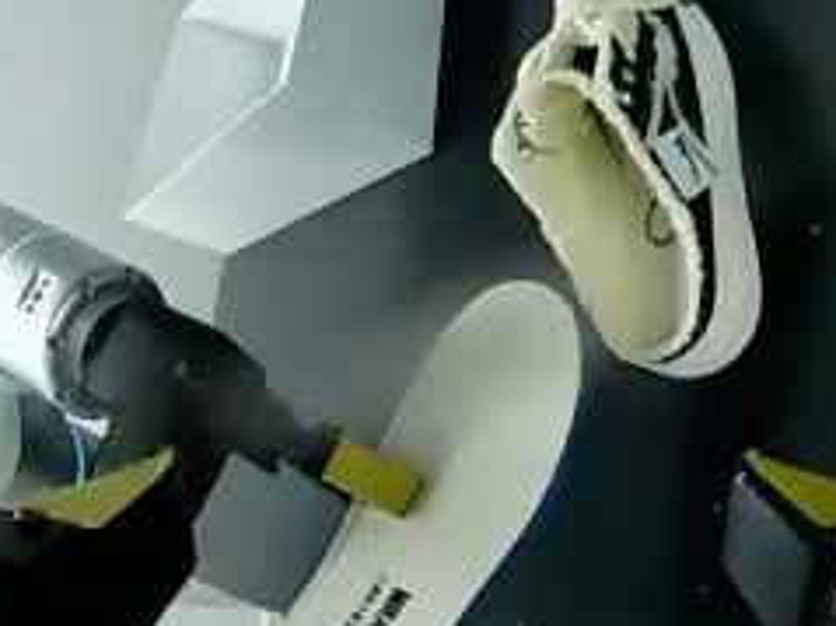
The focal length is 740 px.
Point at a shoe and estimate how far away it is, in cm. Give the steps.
Position in the image: (683, 316)
Edges: (515, 190), (741, 158)
Apparent size = sqrt((741 - 515)^2 + (190 - 158)^2) = 228 px
Physical size ≈ 11.9 cm
Distance = focal length * physical size / apparent size = 740 * 11.9 / 228 = 38.6 cm
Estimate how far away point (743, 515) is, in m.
0.10
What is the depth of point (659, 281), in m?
0.38
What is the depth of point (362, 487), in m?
0.30
